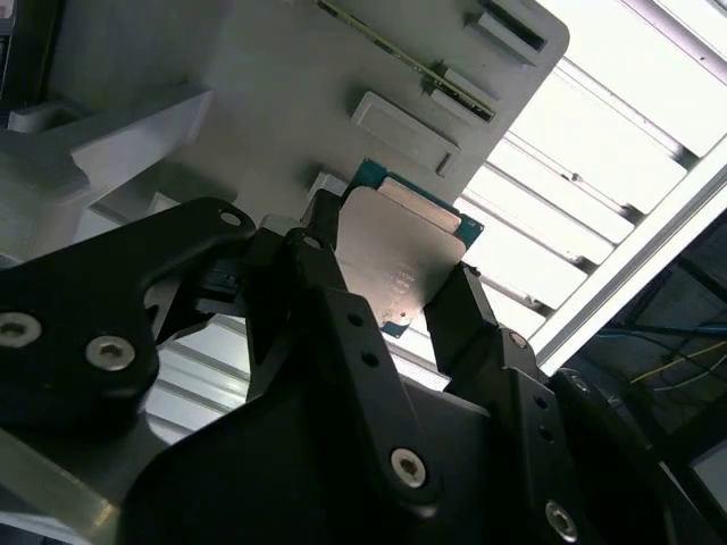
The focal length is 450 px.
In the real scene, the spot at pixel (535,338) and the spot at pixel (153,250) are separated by 28.2 centimetres, point to point.
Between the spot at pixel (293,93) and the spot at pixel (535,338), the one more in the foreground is the spot at pixel (293,93).
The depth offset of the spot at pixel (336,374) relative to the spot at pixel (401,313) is -8.1 centimetres.
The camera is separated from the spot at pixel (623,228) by 27.2 centimetres.
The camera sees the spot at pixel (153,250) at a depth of 8.5 centimetres.
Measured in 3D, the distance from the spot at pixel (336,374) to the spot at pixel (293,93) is 19.2 centimetres.
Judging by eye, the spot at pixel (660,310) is 125.6 centimetres from the camera.
